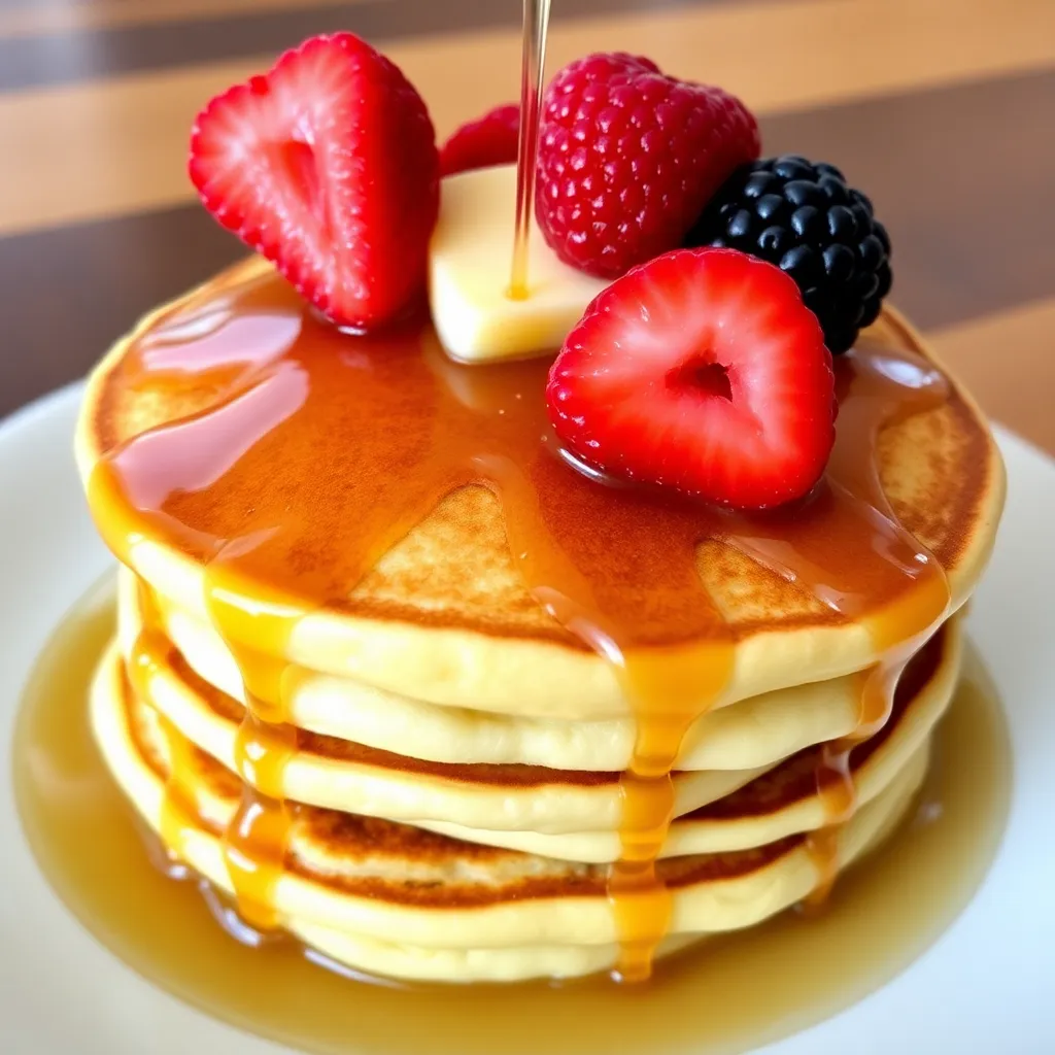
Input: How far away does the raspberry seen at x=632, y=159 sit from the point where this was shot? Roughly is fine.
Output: 21 centimetres
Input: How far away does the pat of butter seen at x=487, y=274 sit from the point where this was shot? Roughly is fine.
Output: 22 centimetres
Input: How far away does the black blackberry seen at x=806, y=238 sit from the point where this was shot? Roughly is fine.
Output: 21 centimetres
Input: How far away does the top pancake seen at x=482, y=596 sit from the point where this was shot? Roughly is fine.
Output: 19 centimetres
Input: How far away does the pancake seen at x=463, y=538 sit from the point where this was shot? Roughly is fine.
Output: 20 centimetres
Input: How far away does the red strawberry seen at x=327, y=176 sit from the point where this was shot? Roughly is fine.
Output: 22 centimetres
